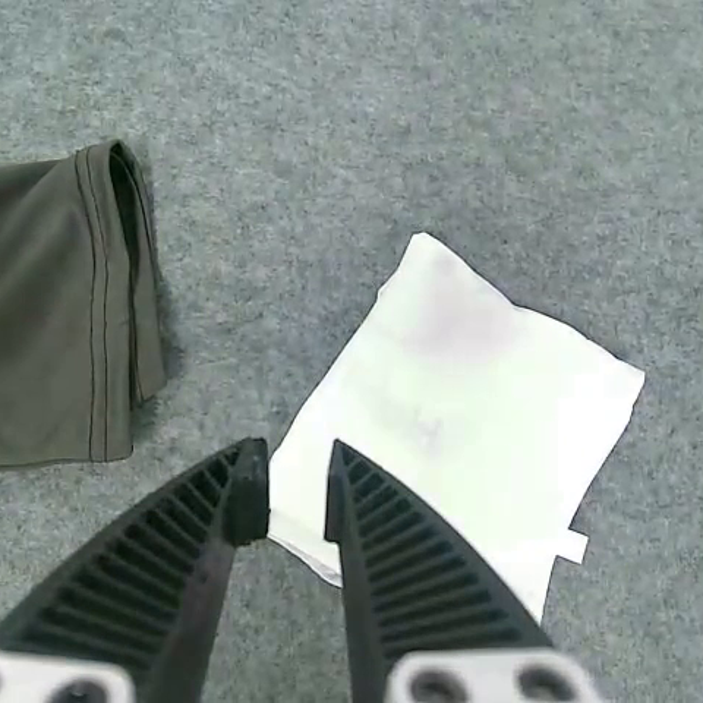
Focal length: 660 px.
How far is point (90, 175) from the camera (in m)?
0.320
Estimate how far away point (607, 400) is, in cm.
33.7
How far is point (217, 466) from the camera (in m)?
0.127
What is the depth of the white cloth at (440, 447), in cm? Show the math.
Real span ≈ 15.0 cm
Edge pixels: (326, 374), (585, 541)
Span in the image = √((585 − 326)² + (541 − 374)²) = 308 px
Distance from the camera = focal length × real span / span in the image = 660 × 15.0 / 308 = 32.1 cm
